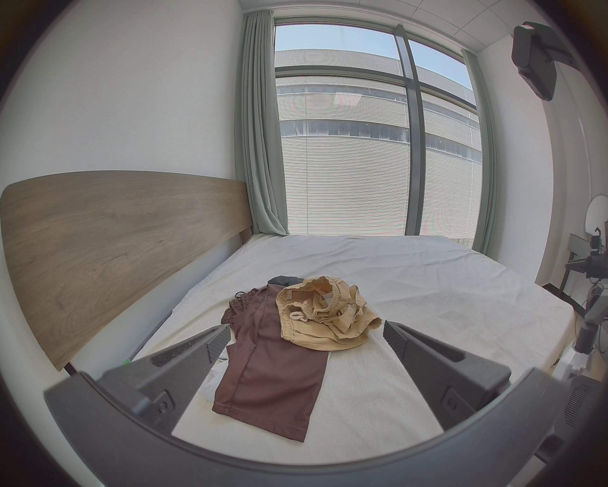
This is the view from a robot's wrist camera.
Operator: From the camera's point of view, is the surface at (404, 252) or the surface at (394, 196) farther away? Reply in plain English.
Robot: The surface at (394, 196) is the more distant one.
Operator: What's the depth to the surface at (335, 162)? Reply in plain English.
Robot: Looks like 1.38 meters.
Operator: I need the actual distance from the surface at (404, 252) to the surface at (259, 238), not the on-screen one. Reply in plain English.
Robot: I'd say 1.07 meters.
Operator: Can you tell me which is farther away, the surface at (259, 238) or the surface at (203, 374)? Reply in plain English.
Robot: That would be the surface at (259, 238).
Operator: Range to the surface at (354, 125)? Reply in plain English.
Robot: The camera is 1.28 meters from the surface at (354, 125).
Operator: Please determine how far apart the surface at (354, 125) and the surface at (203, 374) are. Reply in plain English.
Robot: Looks like 1.77 meters.
